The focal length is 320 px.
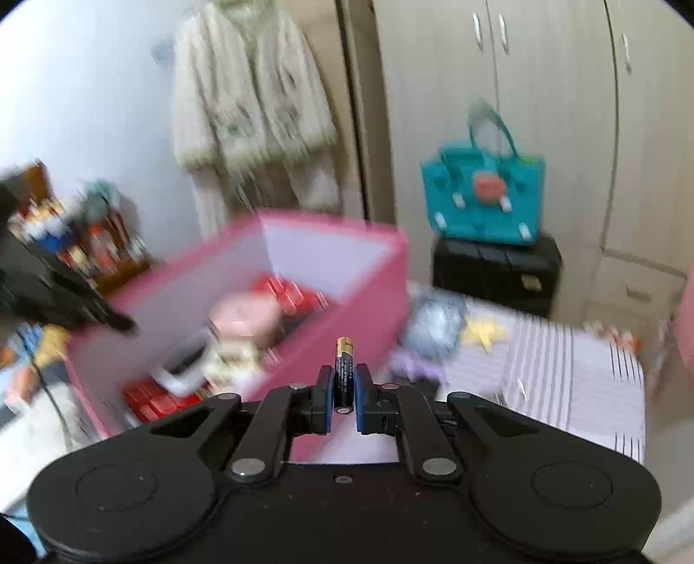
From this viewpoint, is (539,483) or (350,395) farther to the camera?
(350,395)

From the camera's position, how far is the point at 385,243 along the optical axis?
31.2 centimetres

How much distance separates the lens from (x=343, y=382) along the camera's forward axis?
12.1cm

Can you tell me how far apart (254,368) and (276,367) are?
0.362 ft

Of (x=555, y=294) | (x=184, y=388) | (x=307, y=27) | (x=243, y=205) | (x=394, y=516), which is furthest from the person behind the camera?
(x=243, y=205)

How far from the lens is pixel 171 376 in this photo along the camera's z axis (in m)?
0.30

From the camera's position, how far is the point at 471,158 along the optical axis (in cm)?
70.1

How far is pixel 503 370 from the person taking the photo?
290mm

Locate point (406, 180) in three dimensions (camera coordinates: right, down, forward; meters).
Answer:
(0.210, -0.398, 1.009)

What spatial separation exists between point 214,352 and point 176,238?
1.43 meters

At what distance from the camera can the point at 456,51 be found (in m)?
0.68

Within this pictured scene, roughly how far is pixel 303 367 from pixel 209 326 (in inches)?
8.34

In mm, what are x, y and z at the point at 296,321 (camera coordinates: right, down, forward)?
(-52, 23, 362)

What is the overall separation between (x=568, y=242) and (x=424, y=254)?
1.684 ft

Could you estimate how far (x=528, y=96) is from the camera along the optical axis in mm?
644

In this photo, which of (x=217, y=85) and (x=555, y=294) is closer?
(x=555, y=294)

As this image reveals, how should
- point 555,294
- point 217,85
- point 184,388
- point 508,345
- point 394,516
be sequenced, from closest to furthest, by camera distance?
1. point 394,516
2. point 184,388
3. point 508,345
4. point 555,294
5. point 217,85

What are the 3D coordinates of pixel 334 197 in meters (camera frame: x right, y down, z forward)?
(-0.035, -0.429, 1.302)

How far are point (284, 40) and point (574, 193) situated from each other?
1.07m

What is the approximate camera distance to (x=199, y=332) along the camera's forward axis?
1.158ft

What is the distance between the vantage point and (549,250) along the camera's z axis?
733 mm

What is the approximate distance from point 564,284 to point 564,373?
0.78 metres
